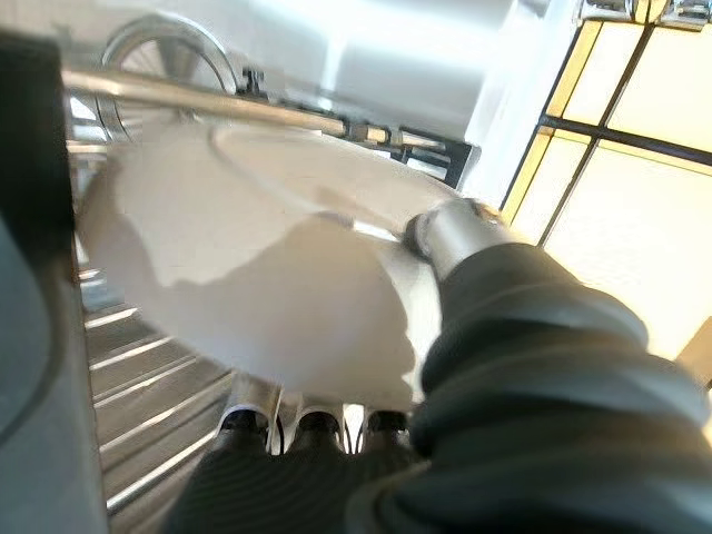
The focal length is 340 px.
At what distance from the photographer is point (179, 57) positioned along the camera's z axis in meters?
0.307

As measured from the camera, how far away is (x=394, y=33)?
0.339 metres

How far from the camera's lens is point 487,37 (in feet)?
0.993

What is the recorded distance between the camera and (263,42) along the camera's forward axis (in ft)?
1.161

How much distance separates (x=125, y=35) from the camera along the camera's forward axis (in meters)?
0.275

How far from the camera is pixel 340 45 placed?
14.60 inches

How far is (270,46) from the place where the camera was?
0.360 m

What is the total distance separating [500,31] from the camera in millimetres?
298
